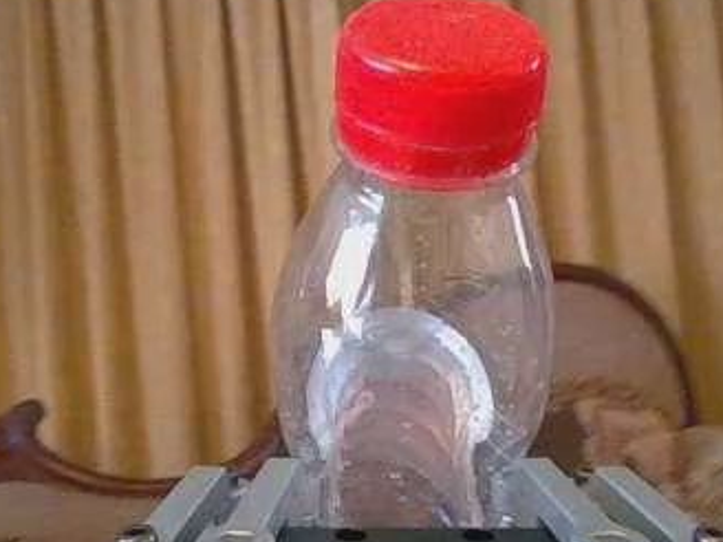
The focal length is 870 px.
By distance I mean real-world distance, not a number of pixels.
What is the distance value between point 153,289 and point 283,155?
1.649ft

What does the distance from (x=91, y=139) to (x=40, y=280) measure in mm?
406

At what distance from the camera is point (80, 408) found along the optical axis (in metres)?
2.312

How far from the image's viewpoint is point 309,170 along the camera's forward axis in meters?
2.268

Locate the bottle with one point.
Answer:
(415, 272)

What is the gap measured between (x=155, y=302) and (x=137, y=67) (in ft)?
2.121

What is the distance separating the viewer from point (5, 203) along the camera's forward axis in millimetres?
2333

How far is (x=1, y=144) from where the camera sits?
92.10 inches

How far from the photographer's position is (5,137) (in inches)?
92.11

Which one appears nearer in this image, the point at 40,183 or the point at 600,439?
the point at 600,439

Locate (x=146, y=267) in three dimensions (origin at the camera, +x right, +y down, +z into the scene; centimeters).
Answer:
(-57.9, -0.9, 231.9)

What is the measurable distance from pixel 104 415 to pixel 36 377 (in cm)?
21.2

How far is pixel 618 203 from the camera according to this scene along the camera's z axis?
91.98 inches

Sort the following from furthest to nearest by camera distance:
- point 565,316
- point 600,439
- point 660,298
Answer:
point 660,298 > point 565,316 > point 600,439

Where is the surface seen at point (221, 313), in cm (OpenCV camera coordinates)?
(-37.5, 11.5, 231.3)

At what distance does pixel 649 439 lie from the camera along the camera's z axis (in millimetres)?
1471

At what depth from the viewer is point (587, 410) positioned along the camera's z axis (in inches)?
58.36
